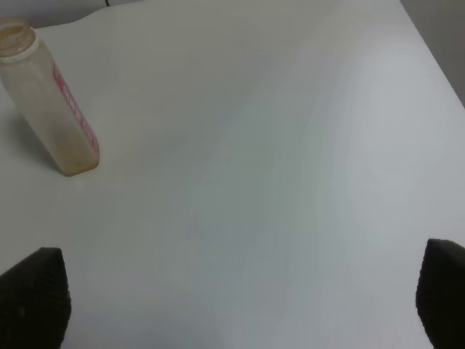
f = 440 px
the bottle at (33, 80) alignment move from the gripper's centerline = 14.8 centimetres left / 0.9 centimetres up
depth to the bottle at (33, 80) = 34.0 centimetres
